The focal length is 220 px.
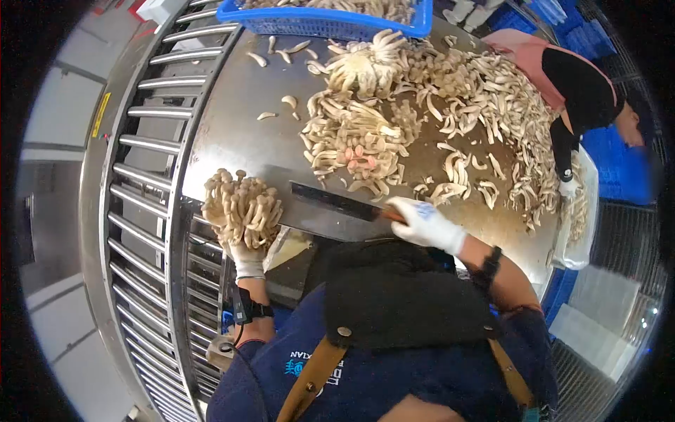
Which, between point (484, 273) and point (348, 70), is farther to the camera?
point (348, 70)

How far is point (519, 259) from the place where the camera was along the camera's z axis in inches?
24.00

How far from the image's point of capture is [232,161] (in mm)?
532

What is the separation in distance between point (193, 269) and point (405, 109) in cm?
175.7

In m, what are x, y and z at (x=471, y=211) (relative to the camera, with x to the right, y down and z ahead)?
(0.389, -0.020, 0.580)

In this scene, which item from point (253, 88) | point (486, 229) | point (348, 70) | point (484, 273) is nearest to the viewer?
point (484, 273)

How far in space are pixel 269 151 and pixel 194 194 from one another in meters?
0.272

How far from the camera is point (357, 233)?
565 millimetres

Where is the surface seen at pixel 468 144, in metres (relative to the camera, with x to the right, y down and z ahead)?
(0.375, -0.221, 0.553)

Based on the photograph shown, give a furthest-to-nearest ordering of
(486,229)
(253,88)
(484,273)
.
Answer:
1. (486,229)
2. (253,88)
3. (484,273)

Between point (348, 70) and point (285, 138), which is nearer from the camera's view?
point (348, 70)

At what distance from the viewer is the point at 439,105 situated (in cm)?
53.2

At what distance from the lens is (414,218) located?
373mm

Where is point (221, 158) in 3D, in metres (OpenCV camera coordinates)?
(-0.352, -0.169, 0.530)

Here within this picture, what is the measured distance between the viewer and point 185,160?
51.5cm

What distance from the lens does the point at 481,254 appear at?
1.042ft

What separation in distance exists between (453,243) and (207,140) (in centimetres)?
67.9

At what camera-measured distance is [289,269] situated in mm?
1420

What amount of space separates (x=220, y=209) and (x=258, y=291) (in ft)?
0.621

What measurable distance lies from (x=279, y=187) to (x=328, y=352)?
45.1cm

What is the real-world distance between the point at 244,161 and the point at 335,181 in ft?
0.855

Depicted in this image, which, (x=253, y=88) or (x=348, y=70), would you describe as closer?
(x=348, y=70)

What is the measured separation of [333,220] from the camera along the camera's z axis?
0.559 metres
